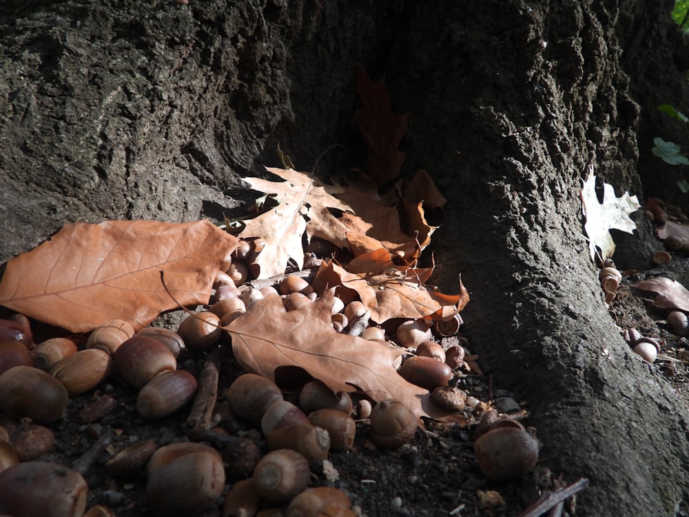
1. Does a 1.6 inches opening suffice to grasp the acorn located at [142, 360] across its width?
yes
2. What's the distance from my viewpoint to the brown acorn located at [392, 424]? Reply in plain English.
Around 9.3 inches.
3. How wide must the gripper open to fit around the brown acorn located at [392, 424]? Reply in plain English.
Around 0.6 inches across.
